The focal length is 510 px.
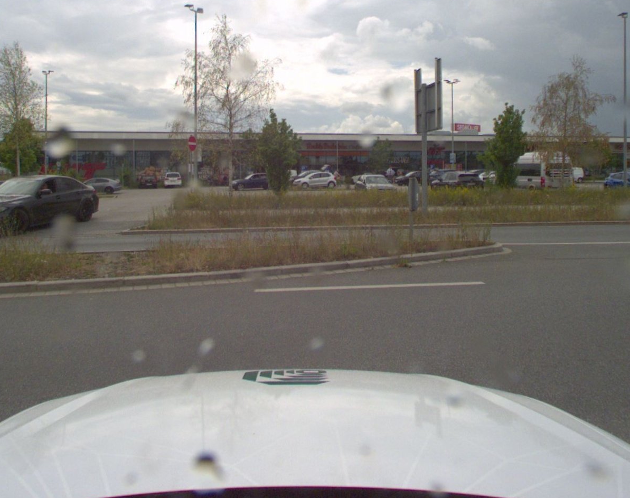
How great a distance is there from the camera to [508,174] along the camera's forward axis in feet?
95.4

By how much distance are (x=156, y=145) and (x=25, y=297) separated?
6069 cm

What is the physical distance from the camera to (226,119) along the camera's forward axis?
19.8 metres

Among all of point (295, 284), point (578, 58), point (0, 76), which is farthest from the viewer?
point (578, 58)

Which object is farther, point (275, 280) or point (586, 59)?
point (586, 59)

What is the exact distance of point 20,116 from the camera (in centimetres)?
1916

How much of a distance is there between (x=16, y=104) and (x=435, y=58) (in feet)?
53.3

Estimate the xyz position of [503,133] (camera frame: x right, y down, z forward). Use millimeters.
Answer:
(10344, -6404, 28591)

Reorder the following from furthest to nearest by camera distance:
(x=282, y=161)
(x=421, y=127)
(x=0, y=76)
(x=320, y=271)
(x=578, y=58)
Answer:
(x=282, y=161) > (x=578, y=58) > (x=0, y=76) > (x=421, y=127) > (x=320, y=271)

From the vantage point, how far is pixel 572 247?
404 inches

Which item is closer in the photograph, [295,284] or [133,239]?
[295,284]

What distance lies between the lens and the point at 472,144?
76987mm

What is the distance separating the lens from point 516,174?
29.1m

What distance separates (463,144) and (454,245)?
7189 cm

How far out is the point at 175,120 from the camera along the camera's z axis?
64.9 ft

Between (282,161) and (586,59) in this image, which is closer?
(586,59)

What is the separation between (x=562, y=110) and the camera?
22.7m

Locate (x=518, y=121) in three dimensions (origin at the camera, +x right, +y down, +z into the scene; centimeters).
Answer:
(1110, -699, 2837)

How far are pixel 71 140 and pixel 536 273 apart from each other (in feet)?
204

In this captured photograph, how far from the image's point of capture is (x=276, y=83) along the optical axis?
21.4 m

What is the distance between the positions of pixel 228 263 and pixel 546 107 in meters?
20.5

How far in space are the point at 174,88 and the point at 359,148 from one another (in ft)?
174

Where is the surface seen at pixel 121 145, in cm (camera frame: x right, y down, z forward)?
(-2436, -1272, 6140)
